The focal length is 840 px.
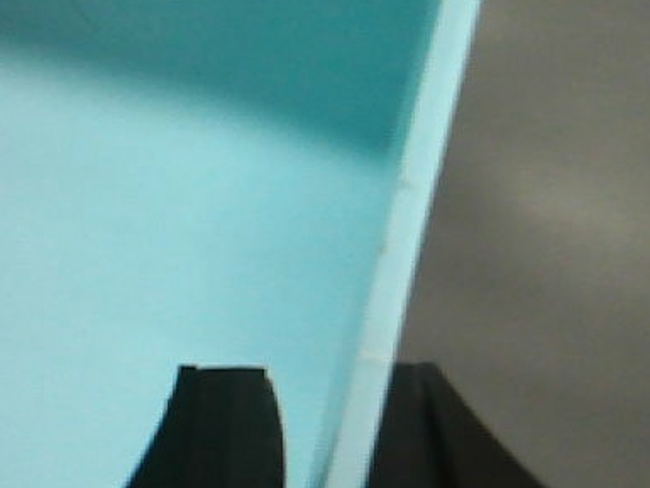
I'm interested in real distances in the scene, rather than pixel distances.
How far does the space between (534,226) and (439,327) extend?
233 mm

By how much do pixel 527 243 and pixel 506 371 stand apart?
8.40 inches

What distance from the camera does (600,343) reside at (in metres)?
1.340

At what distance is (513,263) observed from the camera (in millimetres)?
1384

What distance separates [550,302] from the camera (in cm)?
135.5

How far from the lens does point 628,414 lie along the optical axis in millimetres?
1318

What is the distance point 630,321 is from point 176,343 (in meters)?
1.258

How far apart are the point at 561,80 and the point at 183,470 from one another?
147.7cm

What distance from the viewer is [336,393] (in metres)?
0.168

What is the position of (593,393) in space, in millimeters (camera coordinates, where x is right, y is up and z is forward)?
(411, -229, 1323)

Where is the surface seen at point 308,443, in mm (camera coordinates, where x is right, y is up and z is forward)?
(-4, -47, 200)

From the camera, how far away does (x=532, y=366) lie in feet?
4.388

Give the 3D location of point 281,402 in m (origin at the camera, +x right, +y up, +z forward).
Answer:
(-0.010, -0.038, 0.202)

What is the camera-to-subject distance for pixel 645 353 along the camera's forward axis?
133.7cm

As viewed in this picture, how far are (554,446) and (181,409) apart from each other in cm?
130.4

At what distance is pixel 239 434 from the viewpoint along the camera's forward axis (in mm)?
98

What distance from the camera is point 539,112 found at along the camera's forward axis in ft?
4.781

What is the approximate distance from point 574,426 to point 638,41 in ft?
2.223
